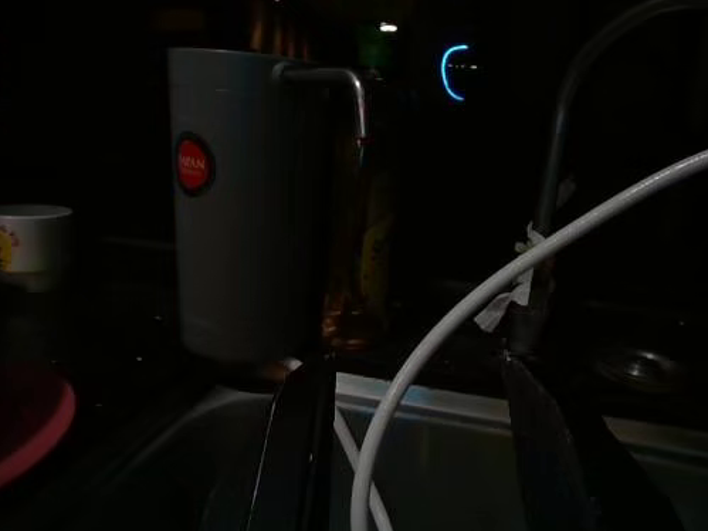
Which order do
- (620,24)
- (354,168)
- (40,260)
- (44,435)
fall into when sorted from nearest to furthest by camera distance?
(44,435) → (620,24) → (354,168) → (40,260)

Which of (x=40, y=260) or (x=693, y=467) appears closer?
(x=693, y=467)

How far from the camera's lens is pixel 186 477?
1.388 feet

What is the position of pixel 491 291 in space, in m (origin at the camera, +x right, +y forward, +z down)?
(0.089, 0.365, 0.016)

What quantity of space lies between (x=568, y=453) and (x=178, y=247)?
1.412ft

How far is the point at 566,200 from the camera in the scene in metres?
0.499

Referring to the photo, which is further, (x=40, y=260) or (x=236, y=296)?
(x=40, y=260)

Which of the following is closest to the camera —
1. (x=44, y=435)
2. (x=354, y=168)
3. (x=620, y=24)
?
(x=44, y=435)

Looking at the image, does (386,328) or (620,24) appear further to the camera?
(386,328)

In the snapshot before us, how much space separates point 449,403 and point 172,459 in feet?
0.709

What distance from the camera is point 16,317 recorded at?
0.519 metres

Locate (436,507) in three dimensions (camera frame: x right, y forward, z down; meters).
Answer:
(0.068, 0.460, 0.198)

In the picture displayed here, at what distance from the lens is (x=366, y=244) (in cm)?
48.1

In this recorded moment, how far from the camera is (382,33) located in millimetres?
483

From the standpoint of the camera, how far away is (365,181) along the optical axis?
1.541 ft

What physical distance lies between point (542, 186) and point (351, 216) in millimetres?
157

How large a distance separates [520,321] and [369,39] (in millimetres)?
265

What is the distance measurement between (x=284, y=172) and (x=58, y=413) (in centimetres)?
22.0

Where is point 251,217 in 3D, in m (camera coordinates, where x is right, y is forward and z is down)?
(-0.076, 0.433, -0.036)

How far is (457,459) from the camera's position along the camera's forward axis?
45.1cm

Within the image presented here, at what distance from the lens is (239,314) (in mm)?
454

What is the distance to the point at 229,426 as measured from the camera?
457 millimetres

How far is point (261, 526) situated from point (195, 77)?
398 mm
